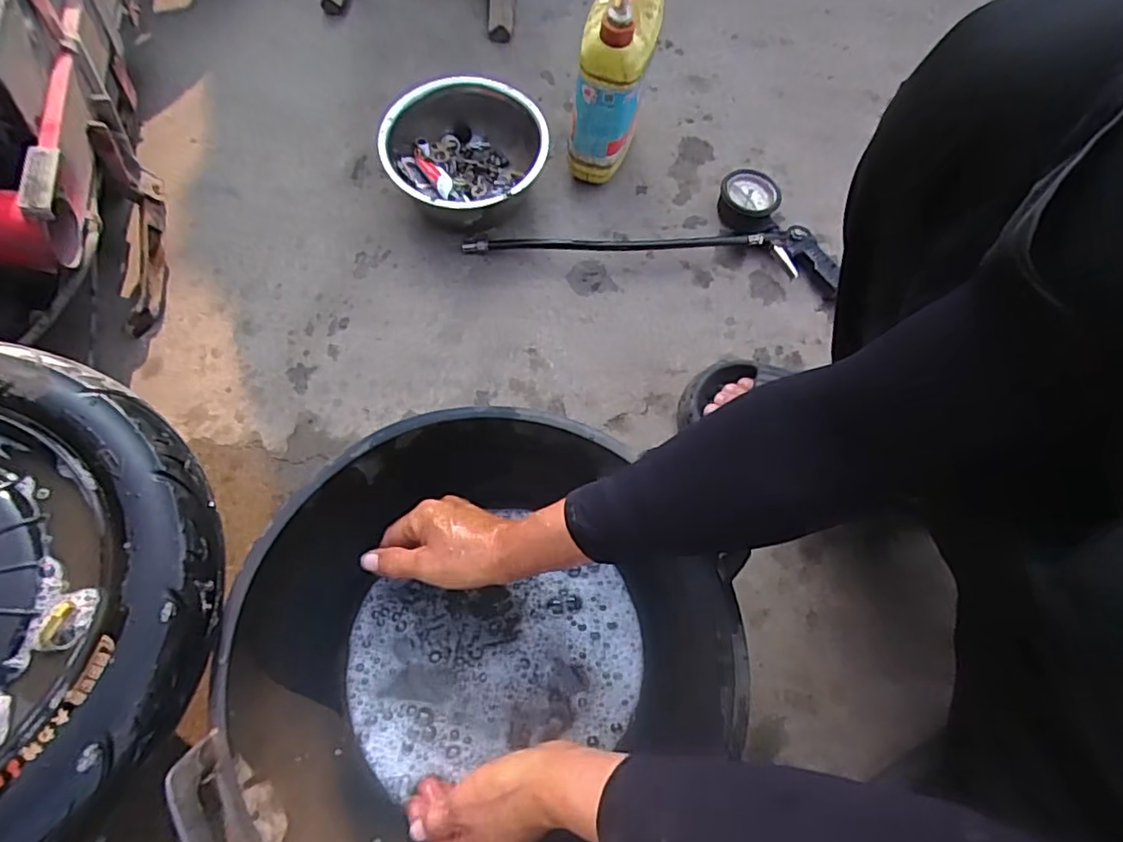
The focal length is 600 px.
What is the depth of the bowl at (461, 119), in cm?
69.3
